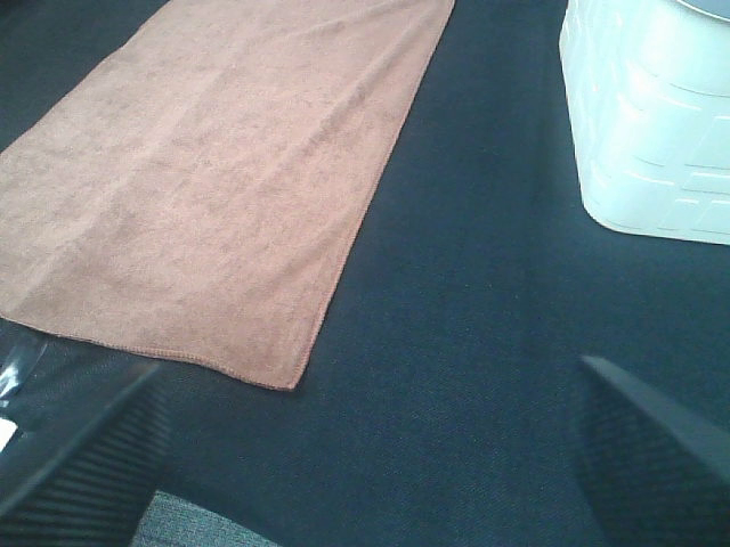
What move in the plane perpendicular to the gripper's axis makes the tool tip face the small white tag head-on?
20.5 centimeters to the left / 14.3 centimeters down
